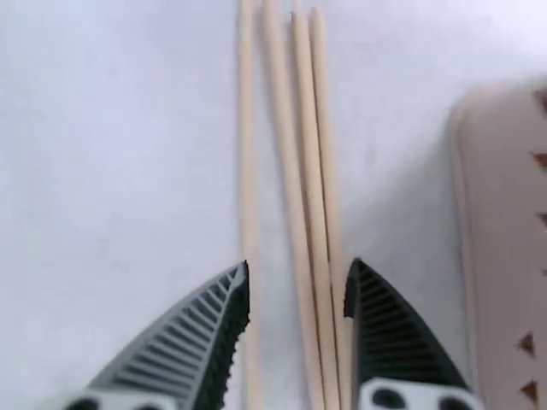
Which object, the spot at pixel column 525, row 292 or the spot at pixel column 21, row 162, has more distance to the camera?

The spot at pixel column 21, row 162.

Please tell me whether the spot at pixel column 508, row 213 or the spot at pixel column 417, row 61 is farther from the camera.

The spot at pixel column 417, row 61.

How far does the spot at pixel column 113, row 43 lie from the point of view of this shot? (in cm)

15 centimetres.

